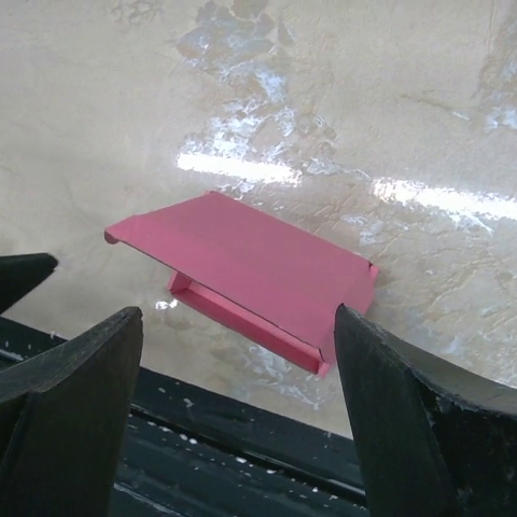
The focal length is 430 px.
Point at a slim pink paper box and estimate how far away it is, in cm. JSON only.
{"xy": [256, 274], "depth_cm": 21.6}
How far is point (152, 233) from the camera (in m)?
0.23
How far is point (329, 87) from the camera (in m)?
0.30
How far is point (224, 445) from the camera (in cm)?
32.6
